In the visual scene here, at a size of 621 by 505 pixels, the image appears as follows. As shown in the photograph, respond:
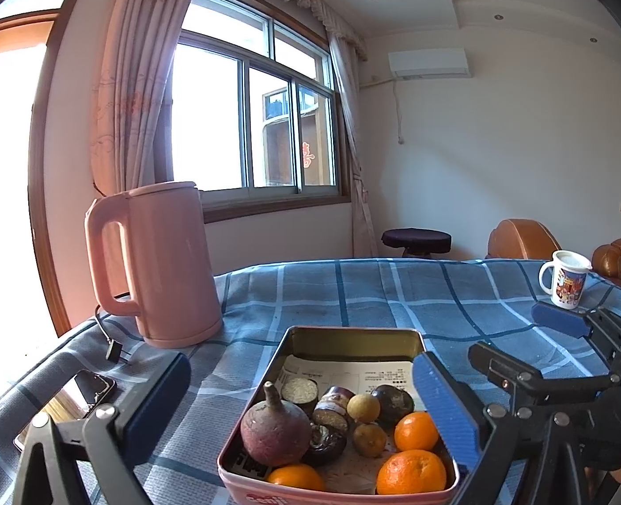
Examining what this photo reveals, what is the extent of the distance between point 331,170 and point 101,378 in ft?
7.68

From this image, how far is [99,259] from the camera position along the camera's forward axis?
26.6 centimetres

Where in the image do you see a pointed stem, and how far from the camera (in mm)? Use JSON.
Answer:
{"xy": [272, 395], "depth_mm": 154}

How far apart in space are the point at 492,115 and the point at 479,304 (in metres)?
2.40

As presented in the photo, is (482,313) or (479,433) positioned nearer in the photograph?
(479,433)

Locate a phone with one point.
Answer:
(74, 399)

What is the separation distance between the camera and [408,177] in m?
2.43

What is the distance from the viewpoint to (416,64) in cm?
197.2

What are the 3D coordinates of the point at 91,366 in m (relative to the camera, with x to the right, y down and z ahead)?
(-0.289, 0.144, 0.245)

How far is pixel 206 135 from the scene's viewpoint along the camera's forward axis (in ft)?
4.11

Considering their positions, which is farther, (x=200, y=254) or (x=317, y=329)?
(x=200, y=254)

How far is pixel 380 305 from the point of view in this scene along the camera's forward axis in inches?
16.17

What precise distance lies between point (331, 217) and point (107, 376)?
81.54 inches

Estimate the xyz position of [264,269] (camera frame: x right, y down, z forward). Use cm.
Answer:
(-8.6, 3.0, 49.5)

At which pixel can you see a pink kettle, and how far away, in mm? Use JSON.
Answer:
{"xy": [162, 266], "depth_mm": 320}

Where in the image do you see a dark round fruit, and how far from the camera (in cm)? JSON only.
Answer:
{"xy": [392, 401], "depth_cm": 19.0}

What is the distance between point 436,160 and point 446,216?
53.2 centimetres

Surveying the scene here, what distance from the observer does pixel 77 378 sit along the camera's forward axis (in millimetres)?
213

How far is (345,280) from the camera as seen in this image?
464 millimetres

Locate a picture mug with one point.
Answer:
(566,284)

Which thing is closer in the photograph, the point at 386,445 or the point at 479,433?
the point at 479,433

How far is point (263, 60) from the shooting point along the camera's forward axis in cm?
143.7
